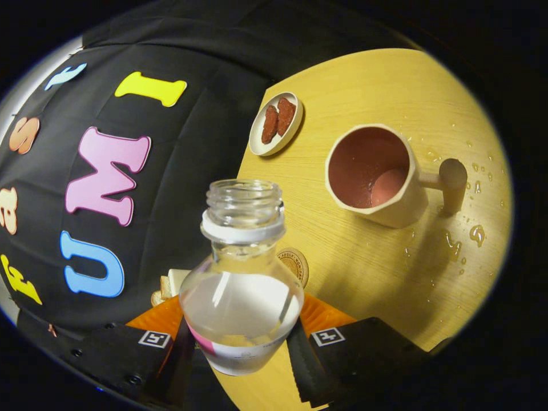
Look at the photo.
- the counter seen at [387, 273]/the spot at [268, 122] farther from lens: the spot at [268, 122]
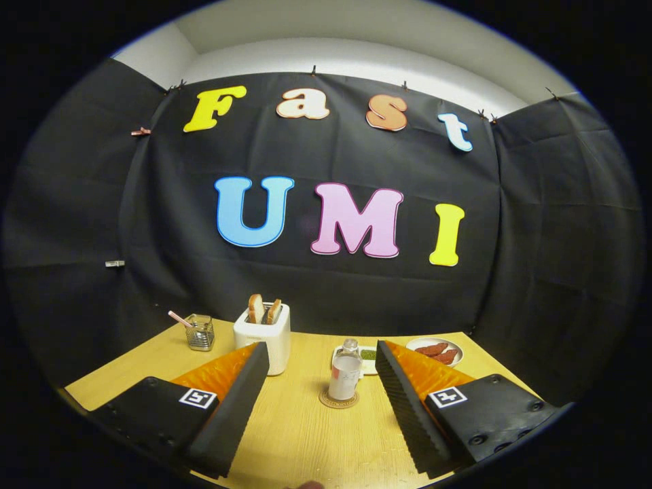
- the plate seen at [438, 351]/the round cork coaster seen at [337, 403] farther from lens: the plate
